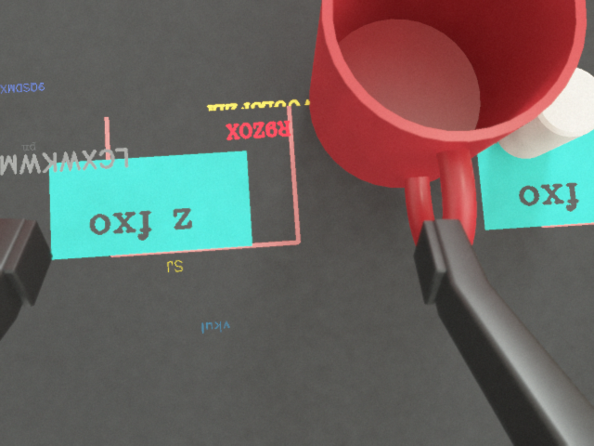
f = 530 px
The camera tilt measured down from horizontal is 84°.
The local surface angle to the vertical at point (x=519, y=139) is 0°.
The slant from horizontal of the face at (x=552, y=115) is 0°.
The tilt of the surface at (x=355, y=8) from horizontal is 90°.
